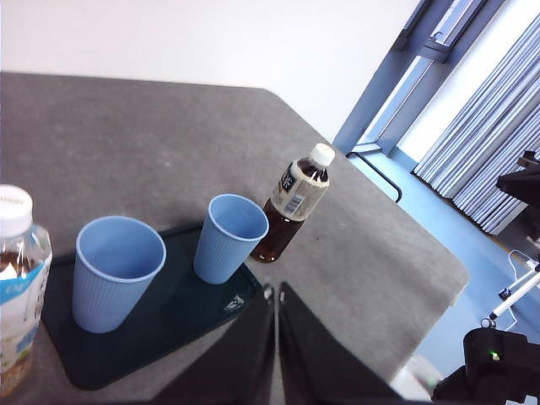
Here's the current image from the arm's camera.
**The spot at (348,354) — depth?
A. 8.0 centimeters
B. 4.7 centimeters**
A.

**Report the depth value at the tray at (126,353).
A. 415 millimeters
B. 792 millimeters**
A.

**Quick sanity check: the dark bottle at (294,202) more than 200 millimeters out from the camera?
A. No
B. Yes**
B.

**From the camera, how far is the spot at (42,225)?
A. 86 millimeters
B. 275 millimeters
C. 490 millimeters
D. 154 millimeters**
C.

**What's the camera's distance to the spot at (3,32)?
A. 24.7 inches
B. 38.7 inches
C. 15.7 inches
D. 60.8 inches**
A.

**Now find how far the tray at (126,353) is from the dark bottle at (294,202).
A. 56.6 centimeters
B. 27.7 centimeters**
B.

